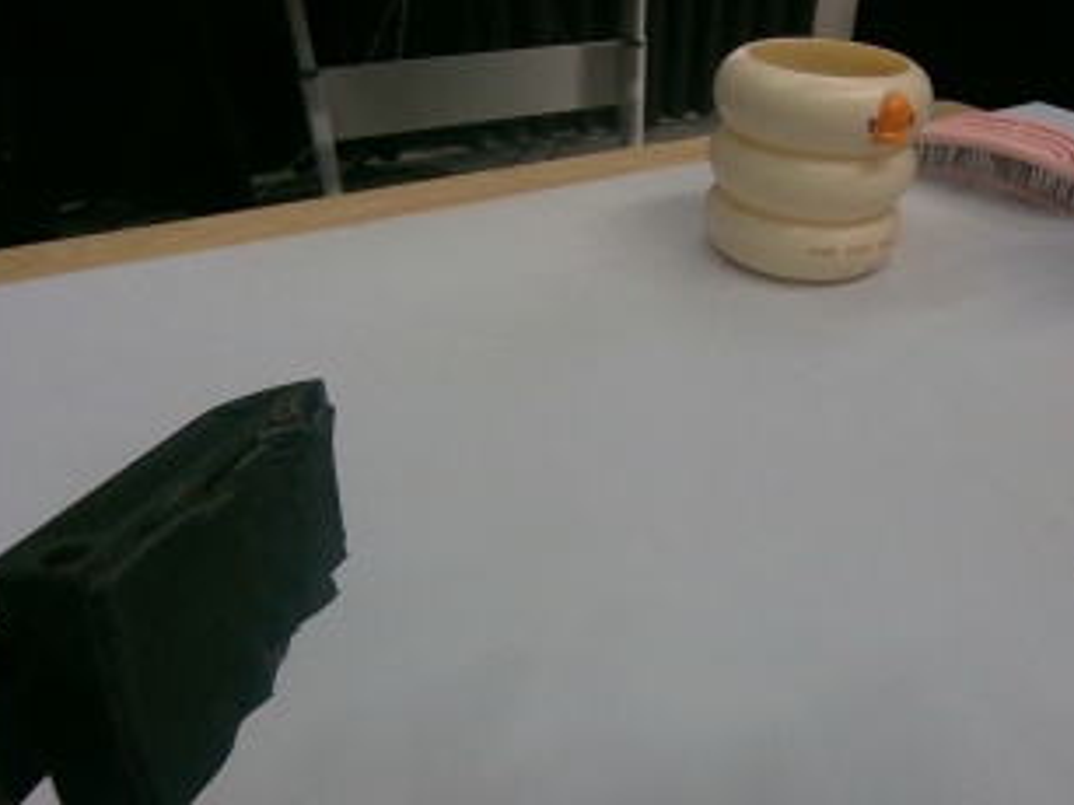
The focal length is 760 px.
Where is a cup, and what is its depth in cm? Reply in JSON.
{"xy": [823, 99], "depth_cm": 33.0}
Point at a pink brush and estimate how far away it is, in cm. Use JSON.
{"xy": [988, 148], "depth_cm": 48.4}
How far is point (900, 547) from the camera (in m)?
0.243
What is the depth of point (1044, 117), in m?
0.639
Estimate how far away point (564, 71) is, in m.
1.772
